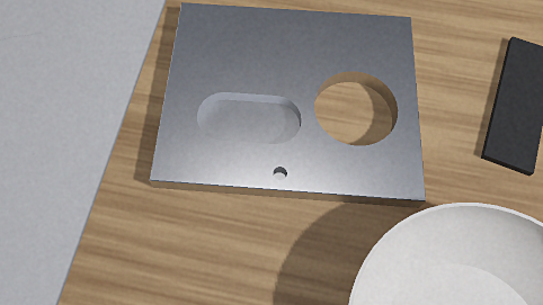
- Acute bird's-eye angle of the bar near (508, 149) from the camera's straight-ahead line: 18°
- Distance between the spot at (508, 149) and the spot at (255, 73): 0.16 m
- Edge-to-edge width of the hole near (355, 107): 0.05 m
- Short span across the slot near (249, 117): 0.03 m
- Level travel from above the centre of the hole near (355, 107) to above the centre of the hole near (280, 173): 0.06 m
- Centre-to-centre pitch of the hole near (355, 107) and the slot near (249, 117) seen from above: 0.06 m
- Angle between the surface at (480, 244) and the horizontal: 44°
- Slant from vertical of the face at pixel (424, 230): 34°
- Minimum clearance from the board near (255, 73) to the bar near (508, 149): 0.04 m
